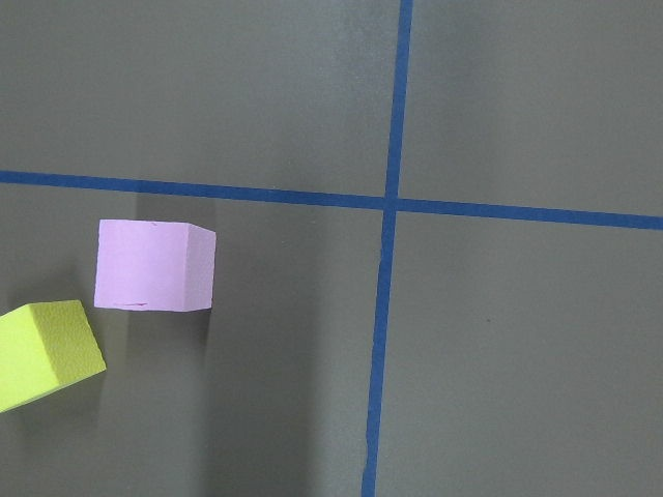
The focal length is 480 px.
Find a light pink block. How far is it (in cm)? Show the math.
Location: (153, 265)
Edges: (96, 262), (214, 270)
Size in the image = sqrt((214 - 96)**2 + (270 - 262)**2) = 118 px
True size ~ 8.3 cm
Depth = focal length * true size / size in the image = 480 * 8.3 / 118 = 33.8 cm
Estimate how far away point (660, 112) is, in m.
0.369
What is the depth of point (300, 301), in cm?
37.6
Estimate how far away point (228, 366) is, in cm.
37.6
